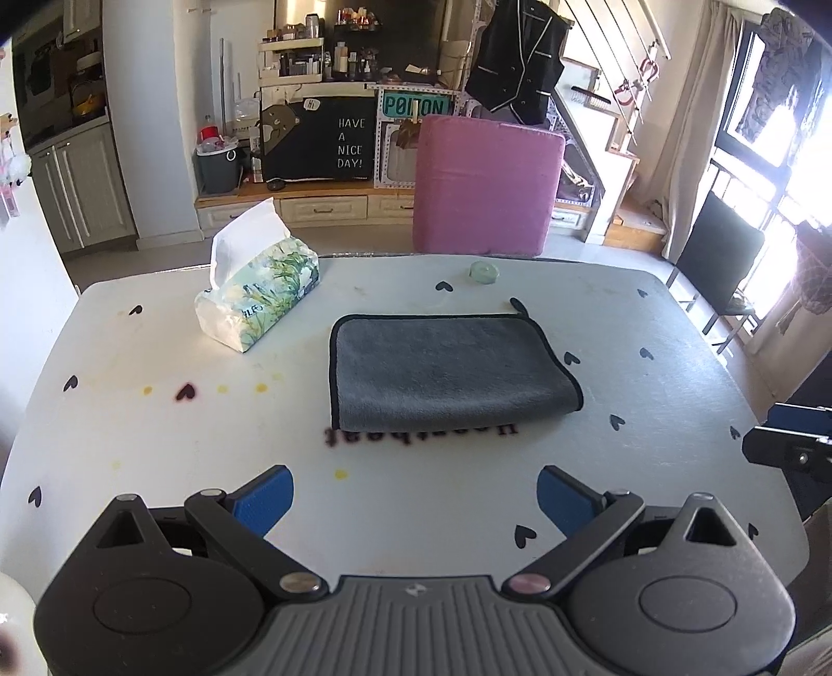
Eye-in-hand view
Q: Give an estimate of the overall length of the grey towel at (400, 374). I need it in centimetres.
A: 29.5cm.
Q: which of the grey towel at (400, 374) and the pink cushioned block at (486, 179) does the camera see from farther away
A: The pink cushioned block.
